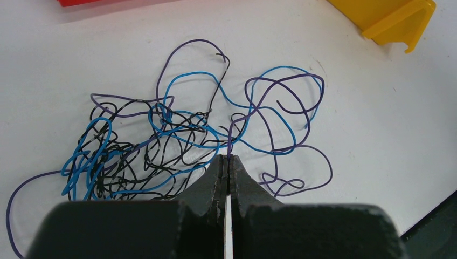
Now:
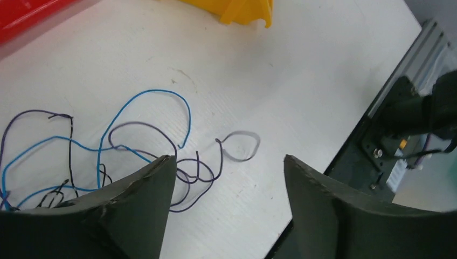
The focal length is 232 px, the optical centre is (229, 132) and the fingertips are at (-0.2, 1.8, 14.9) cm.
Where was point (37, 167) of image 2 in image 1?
[184, 92]
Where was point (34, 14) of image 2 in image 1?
out of view
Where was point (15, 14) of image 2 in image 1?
out of view
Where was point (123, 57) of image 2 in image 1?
[277, 31]
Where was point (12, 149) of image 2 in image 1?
[172, 68]
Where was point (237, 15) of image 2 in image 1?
[380, 33]
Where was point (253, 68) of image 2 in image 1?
[378, 85]
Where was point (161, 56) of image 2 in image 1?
[306, 43]
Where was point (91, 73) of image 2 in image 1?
[250, 34]
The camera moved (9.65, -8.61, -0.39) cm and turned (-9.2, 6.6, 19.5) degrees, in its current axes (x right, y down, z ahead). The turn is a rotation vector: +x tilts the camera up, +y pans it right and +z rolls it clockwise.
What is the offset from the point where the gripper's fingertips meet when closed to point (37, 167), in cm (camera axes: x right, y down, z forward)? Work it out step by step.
In image 1: (184, 92)
Lens distortion: small
Corrected for the turn = (184, 92) rotated by (9.2, -6.6, -19.5) degrees = (135, 75)
Shift in x = 135 − 37 = 98 px
Pixels from centre = 135 − 229 = -94 px
Depth = (focal length × move right − pixels from centre × move ahead) / shift = (232 × 9.65 − (-94) × (-0.39)) / 98 = (2238.8 − 36.66) / 98 = 2202.14 / 98 = 22.5 cm
Right of the camera ≈ -18.8 cm
Down from the camera ≈ 3.4 cm
From the fingertips = (right, down, depth) − fingertips = (-18.8, 3.4, 22.5) − (-0.2, 1.8, 14.9) = (-18.6, 1.6, 7.6) cm
Between the fingers? no
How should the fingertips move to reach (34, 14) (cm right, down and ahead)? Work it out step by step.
In image 1: out of view, so can't triangulate
Depth ≈ 20.4 cm
Right of the camera ≈ -17.3 cm
Down from the camera ≈ -10.5 cm
From the fingertips = (right, down, depth) − fingertips = (-17.3, -10.5, 20.4) − (-0.2, 1.8, 14.9) = (-17.1, -12.3, 5.5) cm
Between the fingers? no
